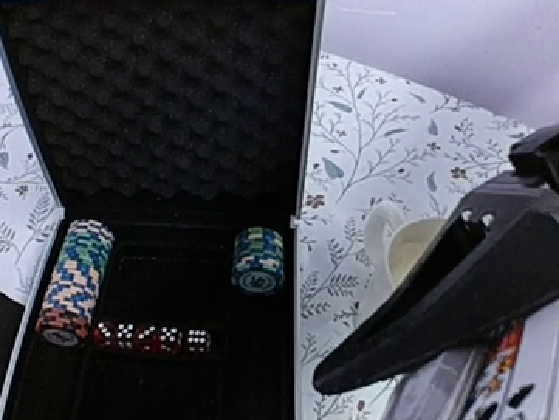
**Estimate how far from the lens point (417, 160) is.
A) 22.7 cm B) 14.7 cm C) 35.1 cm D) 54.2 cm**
D) 54.2 cm

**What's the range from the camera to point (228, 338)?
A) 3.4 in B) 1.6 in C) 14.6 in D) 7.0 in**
C) 14.6 in

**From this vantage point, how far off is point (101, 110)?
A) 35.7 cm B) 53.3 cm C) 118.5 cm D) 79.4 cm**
A) 35.7 cm

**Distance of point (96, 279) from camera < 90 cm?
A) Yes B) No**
A) Yes

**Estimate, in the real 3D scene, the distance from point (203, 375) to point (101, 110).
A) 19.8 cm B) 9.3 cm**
A) 19.8 cm

